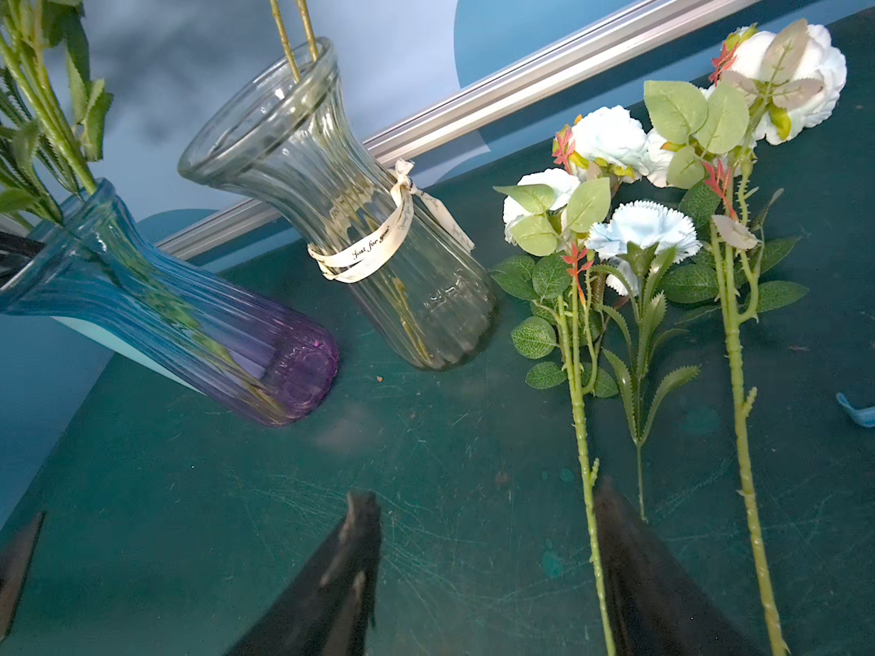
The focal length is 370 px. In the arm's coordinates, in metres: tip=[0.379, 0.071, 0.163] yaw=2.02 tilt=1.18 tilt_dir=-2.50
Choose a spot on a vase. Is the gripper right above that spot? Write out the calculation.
Vase: pixel (276, 148)
Going straight down, the gripper lands at: (594, 579)
Offset right in the picture ≈ -0.088 m
Offset up in the picture ≈ 0.150 m
Picture right, in the arm's axes = (cos(yaw), sin(yaw)) = (cos(2.02), sin(2.02)) = (-0.434, 0.901)
Picture up, in the arm's axes = (-sin(yaw), cos(yaw)) = (-0.901, -0.434)
Move = offset right × picture right + offset up × picture up = -0.088 × (-0.434, 0.901) + 0.150 × (-0.901, -0.434) = (-0.097, -0.144) m
Target = tip + move = (0.379, 0.071) + (-0.097, -0.144) = (0.282, -0.073) m
Length of the move = √((-0.097)² + (-0.144)²) = 0.174 m
Lined up (within 0.02 m)? 0.174 ≥ 0.02, so no
